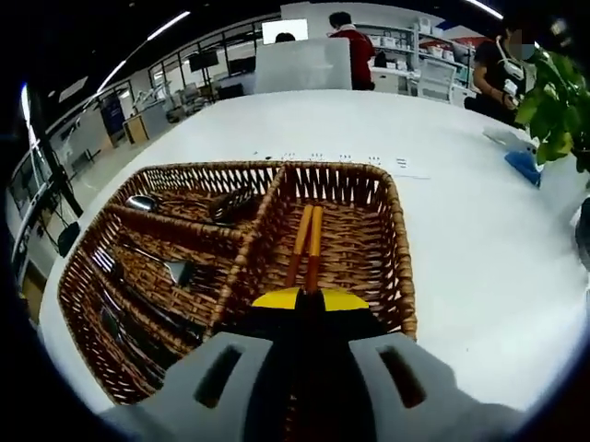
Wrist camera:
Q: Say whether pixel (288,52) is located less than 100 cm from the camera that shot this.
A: yes
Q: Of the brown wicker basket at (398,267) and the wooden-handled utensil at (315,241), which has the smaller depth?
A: brown wicker basket
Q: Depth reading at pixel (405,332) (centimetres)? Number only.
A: 6.7
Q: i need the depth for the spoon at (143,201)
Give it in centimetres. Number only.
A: 20.0
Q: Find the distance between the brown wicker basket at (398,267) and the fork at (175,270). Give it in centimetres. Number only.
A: 17.6
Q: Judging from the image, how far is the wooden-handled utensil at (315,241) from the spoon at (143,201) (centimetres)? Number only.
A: 23.8
